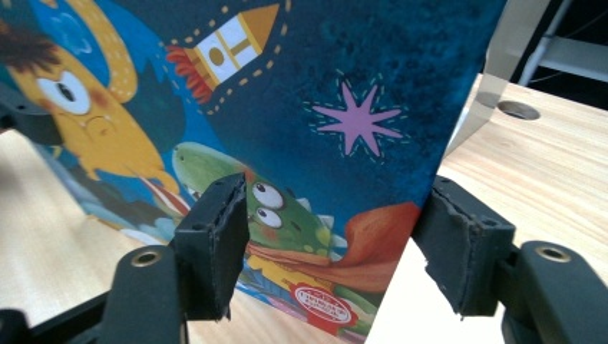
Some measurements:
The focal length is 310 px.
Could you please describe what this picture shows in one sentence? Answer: A black two-fingered gripper is positioned around a colourful, cartoon-illustrated item, which looks like a children's book or box, on a light wooden surface.
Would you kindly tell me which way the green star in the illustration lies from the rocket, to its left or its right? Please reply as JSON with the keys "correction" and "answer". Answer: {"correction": "The star is purple, not green.", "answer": "right"}
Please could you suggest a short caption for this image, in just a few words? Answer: Gripper reaching for cartoon artwork
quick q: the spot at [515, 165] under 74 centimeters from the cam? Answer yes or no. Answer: yes
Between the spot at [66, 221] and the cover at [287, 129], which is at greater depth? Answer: the spot at [66, 221]
